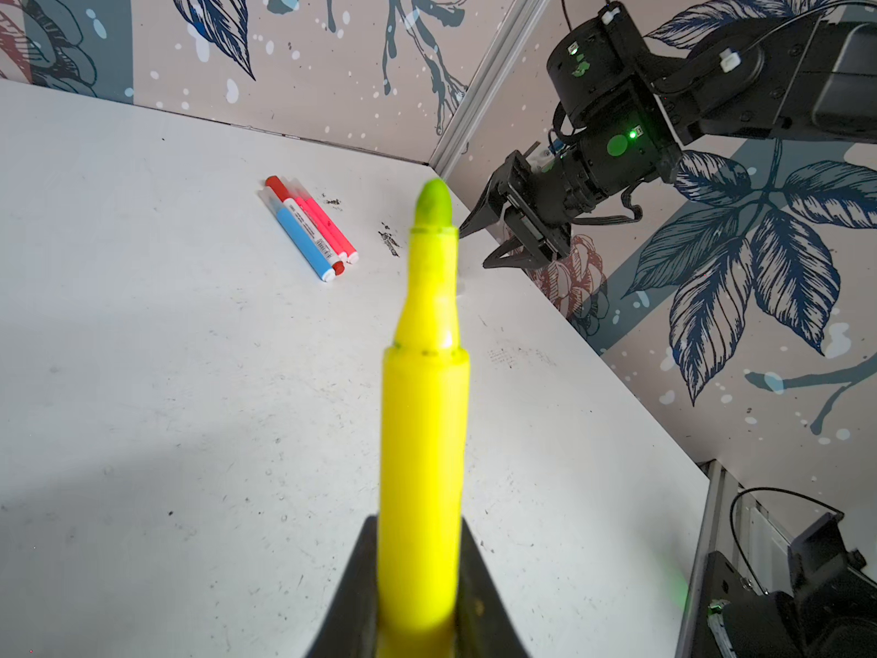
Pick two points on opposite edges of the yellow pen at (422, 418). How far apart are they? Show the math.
Physical span ≈ 1.4 cm
Edge pixels: (382, 417), (466, 420)
Apparent span = √((466 − 382)² + (420 − 417)²) = 84 px
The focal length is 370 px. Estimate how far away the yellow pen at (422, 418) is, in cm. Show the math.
Distance = focal length × physical span ÷ apparent span = 370 × 1.4 ÷ 84 = 6.2 cm
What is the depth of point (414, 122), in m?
0.740
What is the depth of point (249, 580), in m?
0.204
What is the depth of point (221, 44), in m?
0.471
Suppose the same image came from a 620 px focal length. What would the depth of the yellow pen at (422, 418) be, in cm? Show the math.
Distance = focal length × physical span ÷ apparent span = 620 × 1.4 ÷ 84 = 10.3 cm
